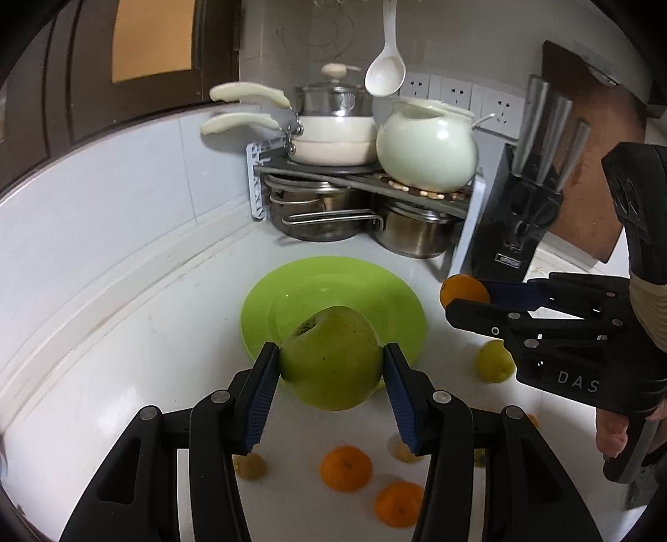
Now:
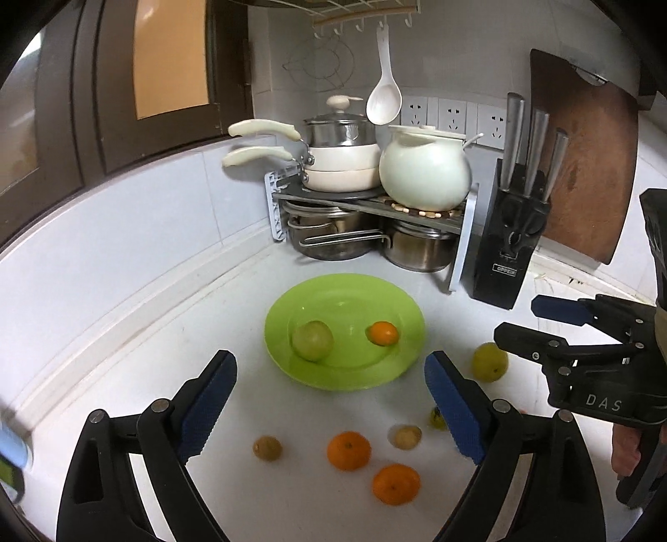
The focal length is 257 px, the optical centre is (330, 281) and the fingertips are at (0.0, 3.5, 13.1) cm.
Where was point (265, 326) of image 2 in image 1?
[242, 314]
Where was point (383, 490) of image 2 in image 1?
[390, 513]
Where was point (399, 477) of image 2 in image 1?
[407, 498]
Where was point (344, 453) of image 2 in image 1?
[343, 473]
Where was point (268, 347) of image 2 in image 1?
[246, 340]
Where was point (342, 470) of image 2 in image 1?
[340, 491]
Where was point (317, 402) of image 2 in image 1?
[304, 408]
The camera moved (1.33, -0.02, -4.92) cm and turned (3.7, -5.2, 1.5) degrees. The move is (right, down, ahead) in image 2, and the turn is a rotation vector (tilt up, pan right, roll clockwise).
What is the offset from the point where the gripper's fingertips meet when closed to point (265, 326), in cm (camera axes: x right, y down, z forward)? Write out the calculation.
In image 1: (242, 314)
Lens distortion: small
Without the rotation = (242, 314) rotated by (-3.7, 5.2, -1.5) degrees = (268, 332)
Disparity in y = 332 − 326 = 6 px, too small to triangulate
Depth by eye ≈ 34.3 cm
Right of the camera ≈ -9.0 cm
Down from the camera ≈ 6.2 cm
Offset = (right, down, depth) − fingertips = (-9.0, 6.2, 34.3) − (0.0, 3.5, 13.1) = (-9.0, 2.7, 21.2) cm
Would the fingertips close on that exact spot? no
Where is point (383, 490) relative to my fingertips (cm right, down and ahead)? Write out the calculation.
In image 1: (390, 513)
Lens distortion: too large to triangulate
Depth by eye ≈ 15.9 cm
Right of the camera ≈ 4.5 cm
Down from the camera ≈ 17.5 cm
Offset = (right, down, depth) − fingertips = (4.5, 17.5, 15.9) − (0.0, 3.5, 13.1) = (4.5, 14.0, 2.8) cm
Would the fingertips close on that exact spot? no
